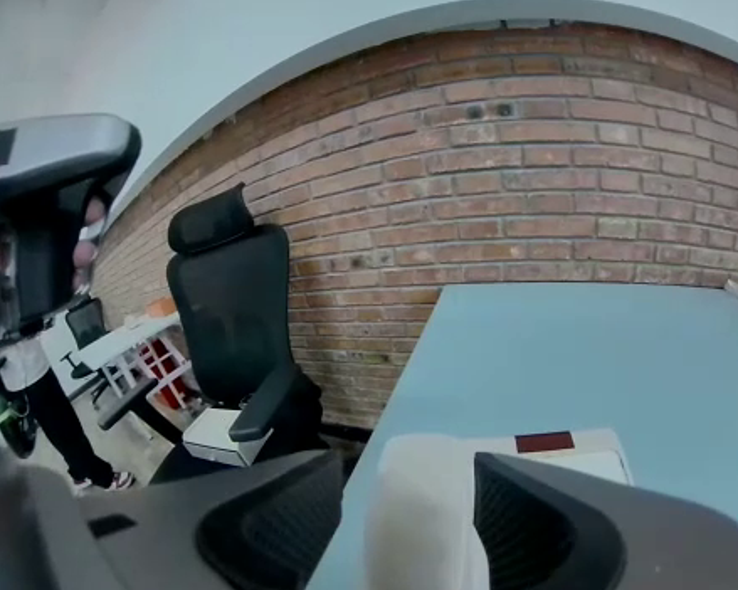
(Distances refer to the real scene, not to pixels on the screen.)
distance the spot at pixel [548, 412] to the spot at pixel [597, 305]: 36.0 cm.
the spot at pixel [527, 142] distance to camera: 50.2 cm.
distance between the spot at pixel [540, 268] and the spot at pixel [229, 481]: 72.6 cm.
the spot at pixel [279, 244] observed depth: 74.0 cm.
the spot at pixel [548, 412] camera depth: 23.9 cm.
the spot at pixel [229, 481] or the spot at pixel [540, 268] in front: The spot at pixel [229, 481].
